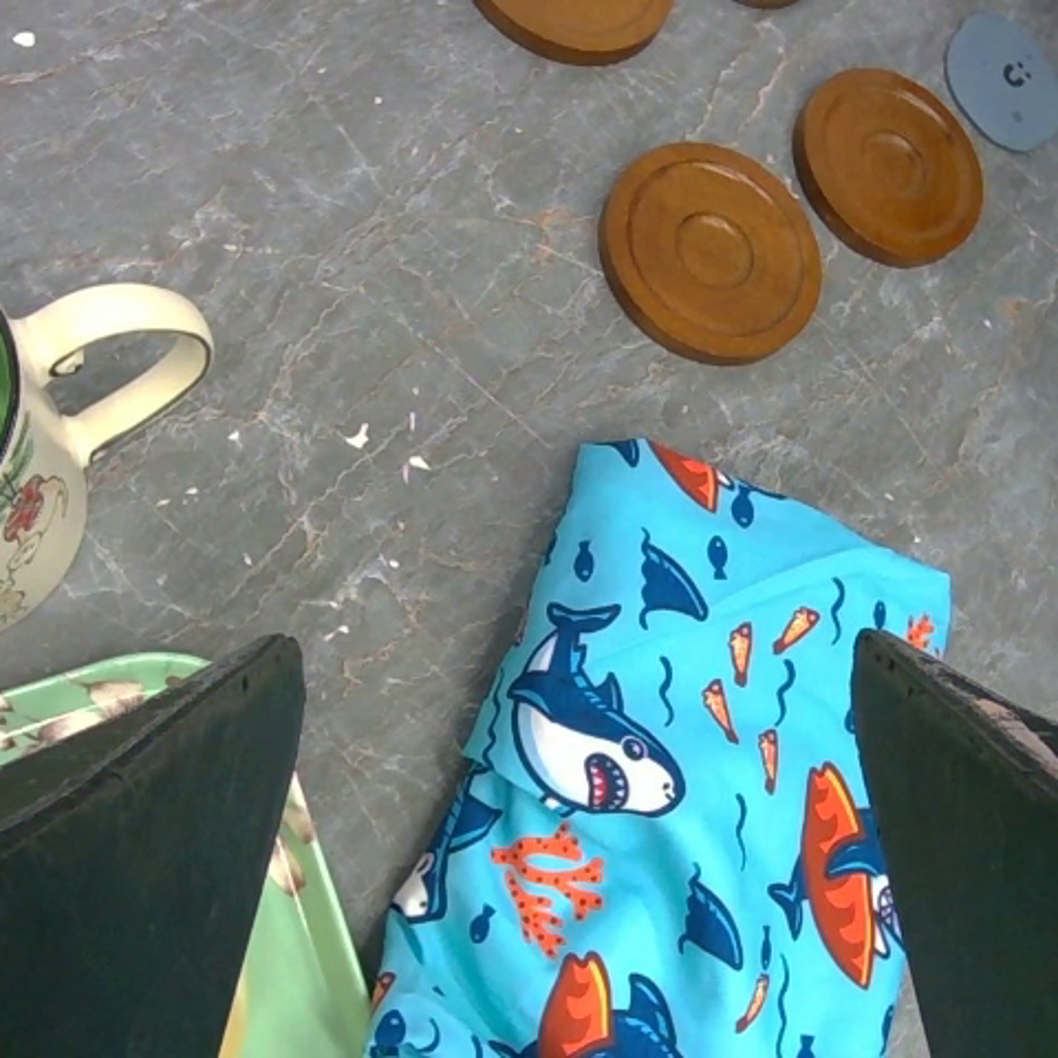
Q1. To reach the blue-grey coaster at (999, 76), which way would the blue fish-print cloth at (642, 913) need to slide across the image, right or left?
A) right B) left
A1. A

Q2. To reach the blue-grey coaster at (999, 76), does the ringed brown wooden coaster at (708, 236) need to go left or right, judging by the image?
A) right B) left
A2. A

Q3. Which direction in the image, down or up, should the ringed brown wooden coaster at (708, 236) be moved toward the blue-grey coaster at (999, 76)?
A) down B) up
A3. B

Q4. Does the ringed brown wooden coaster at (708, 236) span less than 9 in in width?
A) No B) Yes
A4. B

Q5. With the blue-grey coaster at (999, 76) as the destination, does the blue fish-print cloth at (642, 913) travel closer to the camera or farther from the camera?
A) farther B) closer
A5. A

